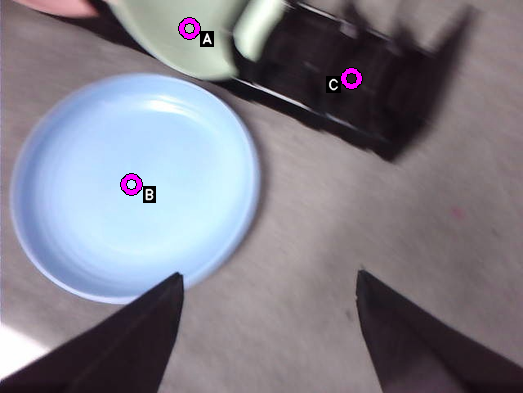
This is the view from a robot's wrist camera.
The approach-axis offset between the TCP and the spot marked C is 26.4cm.
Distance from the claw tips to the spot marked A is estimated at 27.3cm.
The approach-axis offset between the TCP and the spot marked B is 20.8cm.
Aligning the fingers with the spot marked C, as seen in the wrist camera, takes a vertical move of 4.9cm up.
